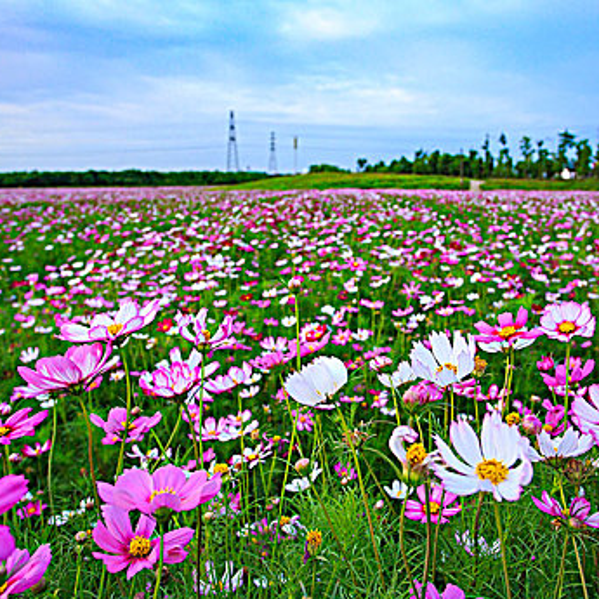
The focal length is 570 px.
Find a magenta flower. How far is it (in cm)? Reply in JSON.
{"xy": [160, 490], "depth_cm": 38.5}
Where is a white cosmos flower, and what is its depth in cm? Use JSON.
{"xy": [485, 459], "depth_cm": 39.4}
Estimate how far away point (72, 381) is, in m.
0.416
